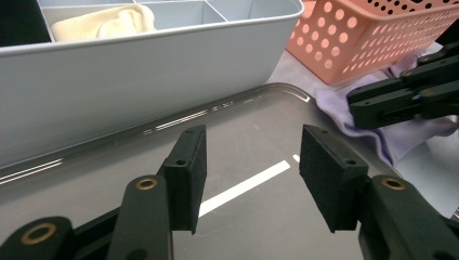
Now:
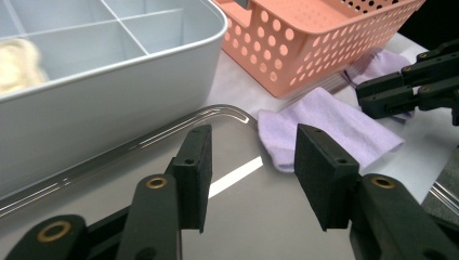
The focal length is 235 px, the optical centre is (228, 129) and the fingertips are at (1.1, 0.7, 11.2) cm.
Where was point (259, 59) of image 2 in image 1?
[315, 47]
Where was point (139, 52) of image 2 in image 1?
[218, 19]
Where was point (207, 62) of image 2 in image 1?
[278, 39]
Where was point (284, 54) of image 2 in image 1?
[343, 42]
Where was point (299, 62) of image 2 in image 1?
[356, 50]
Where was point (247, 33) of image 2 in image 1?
[306, 23]
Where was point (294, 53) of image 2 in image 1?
[354, 40]
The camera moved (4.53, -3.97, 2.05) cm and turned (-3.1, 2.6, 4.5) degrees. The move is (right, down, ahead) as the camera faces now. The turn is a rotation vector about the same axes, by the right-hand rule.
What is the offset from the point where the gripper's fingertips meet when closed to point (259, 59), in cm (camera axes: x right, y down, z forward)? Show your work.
In image 1: (315, 47)
Lens distortion: small
With the camera's turn undone = (315, 47) rotated by (3.1, -2.6, -4.5) degrees = (298, 28)
Disparity in x = 298 - 259 = 39 px
Pixels from centre = 298 - 228 = 70 px
Depth = (focal length * move right - pixels from centre * move ahead) / disparity = (235 * 4.53 - 70 * 2.05) / 39 = (1064.55 - 143.5) / 39 = 921.05 / 39 = 23.6 cm
Right of the camera = (x - centre x) * depth / focal length = (259 - 228) * 23.6 / 235 = 3.1 cm
Down from the camera = (y - centre y) * depth / focal length = (59 - 129) * 23.6 / 235 = -7.0 cm
Offset = (right, down, depth) - fingertips = (3.1, -7.0, 23.6) - (1.1, 0.7, 11.2) = (2.0, -7.7, 12.4) cm
Would closing now pinch that exact spot? no
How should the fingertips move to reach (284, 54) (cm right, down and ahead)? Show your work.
In image 1: (343, 42)
Lens distortion: small
With the camera's turn undone = (343, 42) rotated by (3.1, -2.6, -4.5) degrees = (325, 21)
Disparity in x = 325 - 284 = 41 px
Pixels from centre = 325 - 228 = 97 px
Depth = (focal length * move right - pixels from centre * move ahead) / disparity = (235 * 4.53 - 97 * 2.05) / 41 = (1064.55 - 198.85) / 41 = 865.7 / 41 = 21.1 cm
Right of the camera = (x - centre x) * depth / focal length = (284 - 228) * 21.1 / 235 = 5.0 cm
Down from the camera = (y - centre y) * depth / focal length = (54 - 129) * 21.1 / 235 = -6.7 cm
Offset = (right, down, depth) - fingertips = (5.0, -6.7, 21.1) - (1.1, 0.7, 11.2) = (3.9, -7.4, 9.9) cm
Would closing now pinch that exact spot? no
